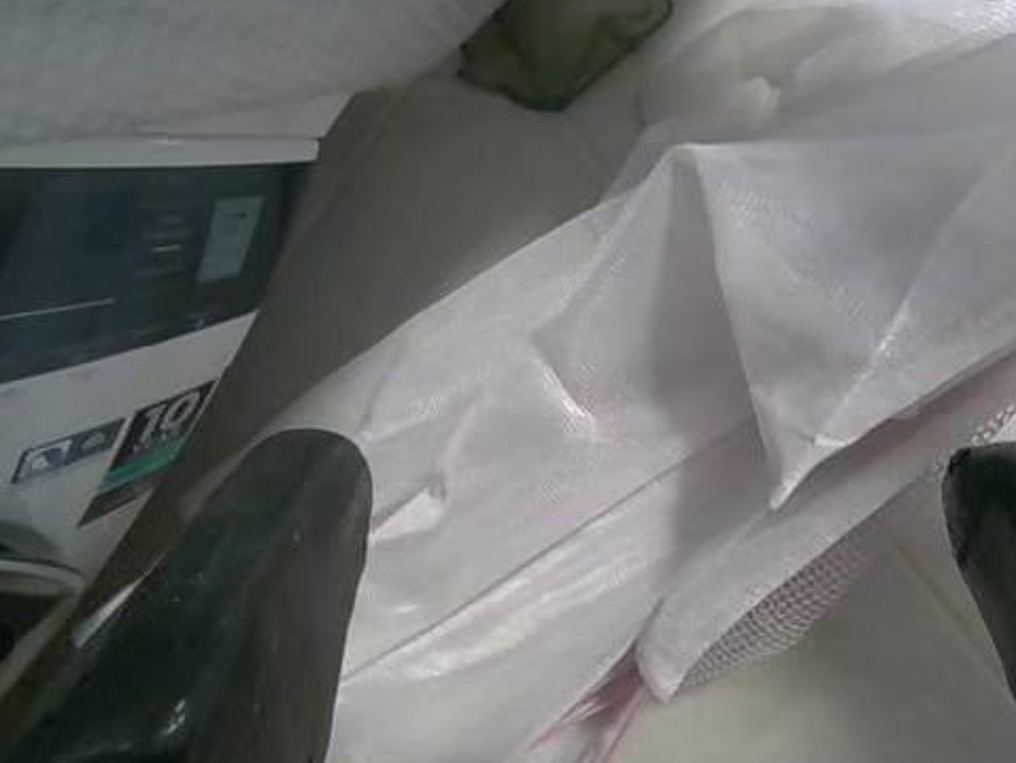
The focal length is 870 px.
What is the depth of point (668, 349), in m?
0.300
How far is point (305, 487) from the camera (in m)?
0.081
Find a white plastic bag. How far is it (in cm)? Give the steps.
Pixel: (653, 396)
Edge pixels: (608, 201), (873, 511)
Span in the image = √((873 − 608)² + (511 − 201)²) = 408 px
True span ≈ 15.1 cm
Depth = focal length × true span / span in the image = 870 × 15.1 / 408 = 32.2 cm
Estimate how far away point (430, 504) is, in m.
0.360
